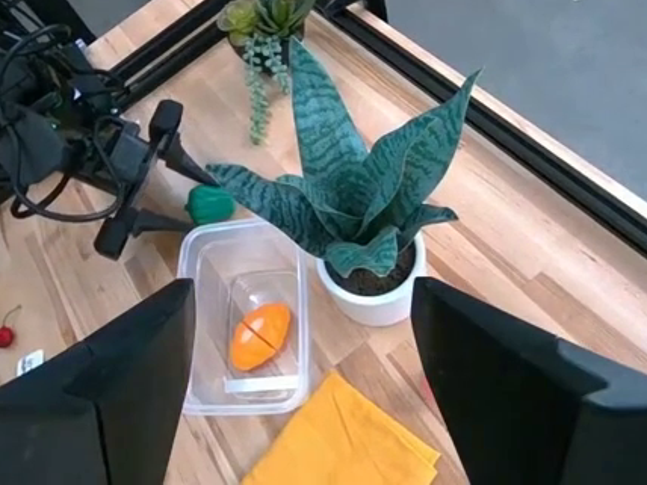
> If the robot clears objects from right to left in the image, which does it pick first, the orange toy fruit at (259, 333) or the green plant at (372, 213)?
the green plant
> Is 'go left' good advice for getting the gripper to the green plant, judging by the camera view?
no
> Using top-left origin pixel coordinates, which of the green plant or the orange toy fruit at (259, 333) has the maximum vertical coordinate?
the orange toy fruit
